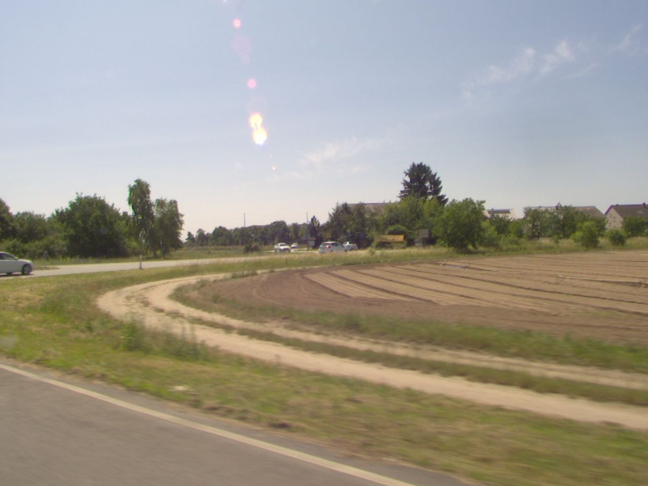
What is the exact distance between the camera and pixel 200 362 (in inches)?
334

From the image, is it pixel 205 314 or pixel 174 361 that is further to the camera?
pixel 205 314

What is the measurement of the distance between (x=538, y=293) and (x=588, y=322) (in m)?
9.02

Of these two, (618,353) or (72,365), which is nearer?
(72,365)

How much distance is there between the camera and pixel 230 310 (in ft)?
52.8

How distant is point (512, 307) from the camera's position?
50.7ft

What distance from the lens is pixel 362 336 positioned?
38.8 feet

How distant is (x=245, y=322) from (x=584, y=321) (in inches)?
312

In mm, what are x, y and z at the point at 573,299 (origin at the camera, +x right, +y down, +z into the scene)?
(7880, 1721, 18383)

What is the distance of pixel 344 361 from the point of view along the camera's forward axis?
30.6 feet

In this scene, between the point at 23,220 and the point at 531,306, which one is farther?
the point at 23,220

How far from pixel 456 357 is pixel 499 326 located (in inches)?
109

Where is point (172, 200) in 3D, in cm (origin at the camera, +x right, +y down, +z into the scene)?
(-1996, -534, 7350)

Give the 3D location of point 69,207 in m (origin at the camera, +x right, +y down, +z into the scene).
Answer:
(-34.21, -4.59, 74.40)

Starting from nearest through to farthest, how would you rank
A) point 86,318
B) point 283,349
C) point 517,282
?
1. point 283,349
2. point 86,318
3. point 517,282

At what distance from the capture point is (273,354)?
9.99 metres

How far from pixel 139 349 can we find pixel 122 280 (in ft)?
70.8

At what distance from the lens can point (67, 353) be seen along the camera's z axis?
8.75 m

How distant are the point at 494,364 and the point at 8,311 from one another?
46.5 feet

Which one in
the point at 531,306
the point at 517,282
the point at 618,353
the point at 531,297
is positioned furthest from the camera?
the point at 517,282

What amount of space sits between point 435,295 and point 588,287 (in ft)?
25.9

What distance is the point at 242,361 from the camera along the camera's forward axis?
880 centimetres

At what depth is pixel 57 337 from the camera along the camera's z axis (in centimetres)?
1103
